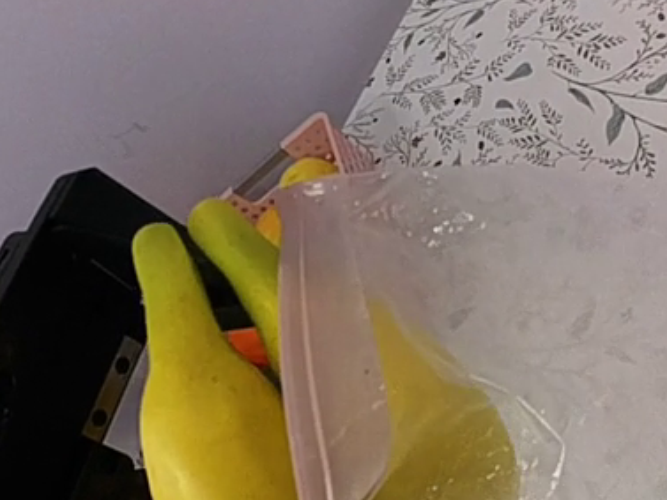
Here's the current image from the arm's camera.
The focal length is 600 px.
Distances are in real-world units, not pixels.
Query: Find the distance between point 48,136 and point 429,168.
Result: 39.1cm
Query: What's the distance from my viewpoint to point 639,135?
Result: 44.8cm
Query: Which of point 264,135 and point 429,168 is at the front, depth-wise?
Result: point 429,168
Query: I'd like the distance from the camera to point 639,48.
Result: 47.5cm
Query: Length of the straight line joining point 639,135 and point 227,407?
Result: 45.4cm
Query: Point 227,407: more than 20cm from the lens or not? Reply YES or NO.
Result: NO
